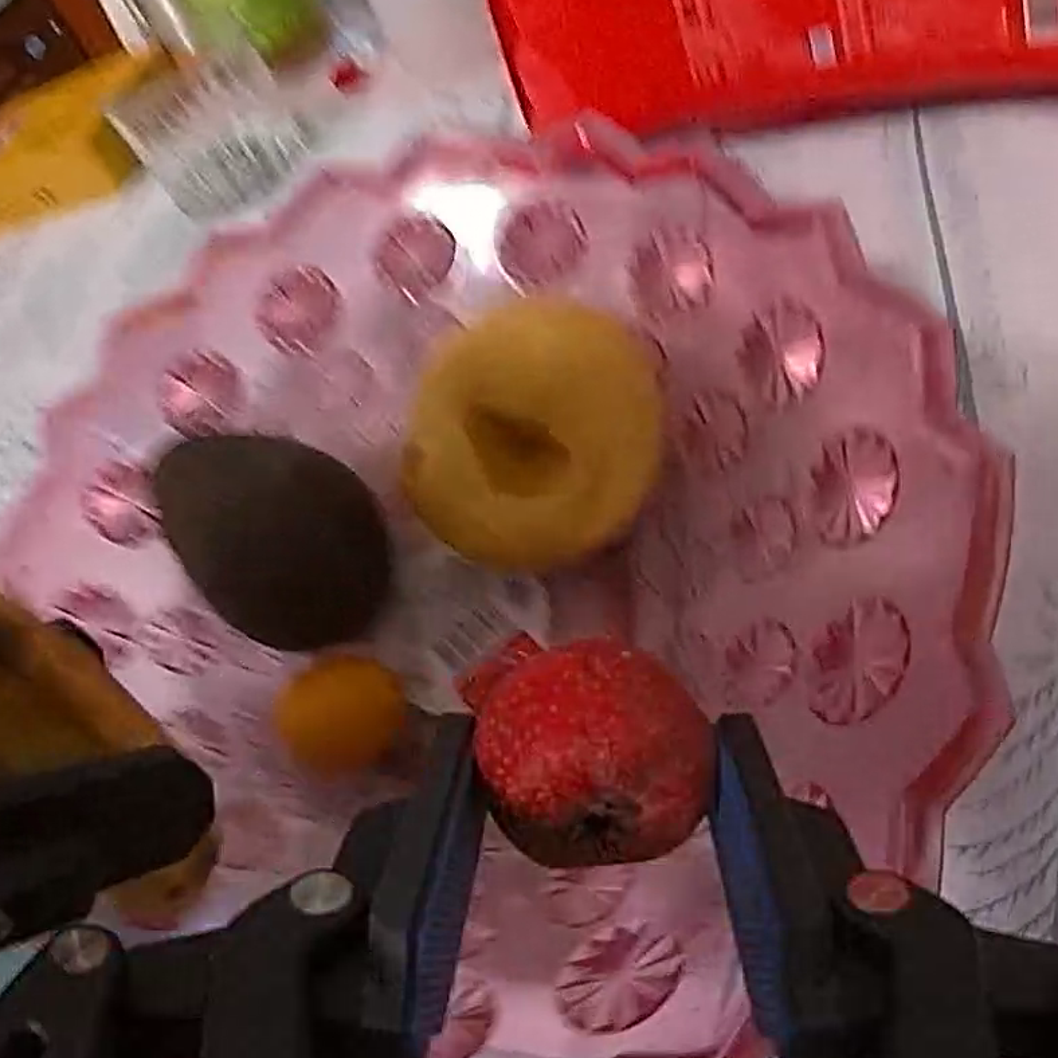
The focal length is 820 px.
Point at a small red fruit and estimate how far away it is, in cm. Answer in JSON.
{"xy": [588, 747], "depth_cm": 10.1}
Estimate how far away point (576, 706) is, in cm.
10.4
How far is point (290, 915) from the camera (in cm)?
7.4
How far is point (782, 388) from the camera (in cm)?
20.7
